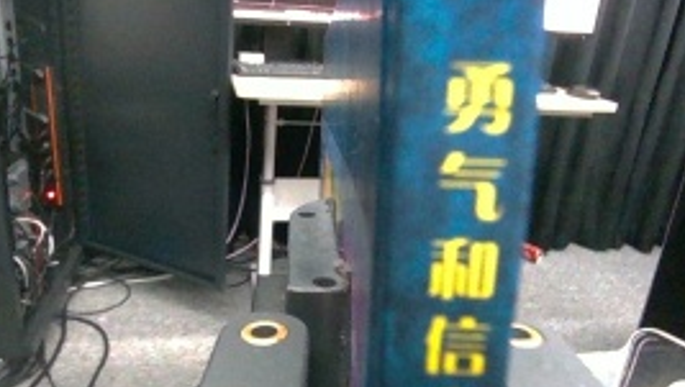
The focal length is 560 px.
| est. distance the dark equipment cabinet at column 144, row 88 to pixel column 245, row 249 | 0.68 meters. |
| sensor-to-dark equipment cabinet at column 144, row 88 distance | 1.58 meters. |
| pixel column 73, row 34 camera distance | 1.64 meters. |
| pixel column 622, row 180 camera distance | 2.43 meters. |
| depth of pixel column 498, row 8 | 0.05 meters. |
